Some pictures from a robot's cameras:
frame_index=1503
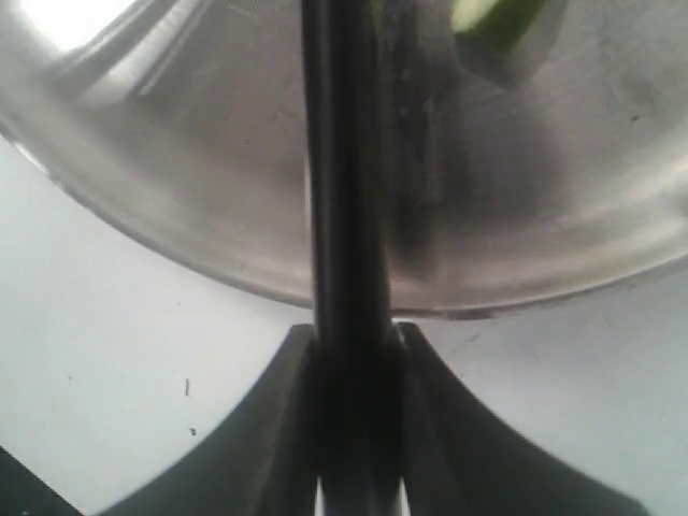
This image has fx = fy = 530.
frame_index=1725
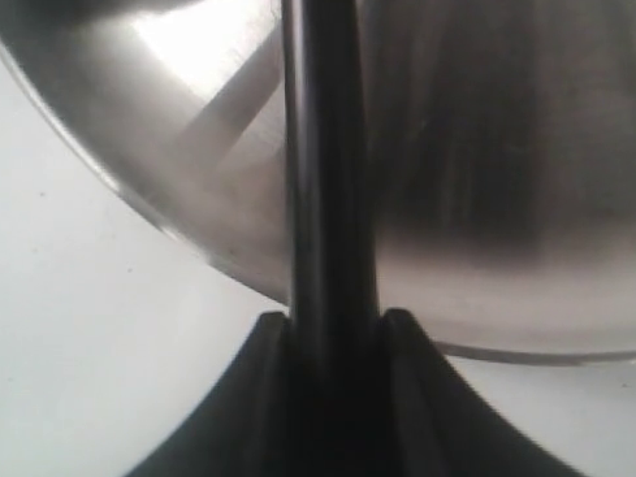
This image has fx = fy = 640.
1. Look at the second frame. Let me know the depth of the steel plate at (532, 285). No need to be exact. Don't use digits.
One hundred fifty millimetres
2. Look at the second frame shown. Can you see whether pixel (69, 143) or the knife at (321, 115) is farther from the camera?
Pixel (69, 143)
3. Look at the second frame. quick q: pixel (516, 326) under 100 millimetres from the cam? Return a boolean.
False
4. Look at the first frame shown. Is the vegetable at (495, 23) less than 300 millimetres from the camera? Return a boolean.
True
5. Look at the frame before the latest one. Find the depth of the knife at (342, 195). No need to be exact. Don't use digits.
One hundred one millimetres
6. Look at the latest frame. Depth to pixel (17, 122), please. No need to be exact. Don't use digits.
One hundred seventy-one millimetres
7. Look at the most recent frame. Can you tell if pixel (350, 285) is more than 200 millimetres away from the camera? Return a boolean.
False
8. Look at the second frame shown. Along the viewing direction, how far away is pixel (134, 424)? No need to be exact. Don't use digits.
One hundred ninety-eight millimetres
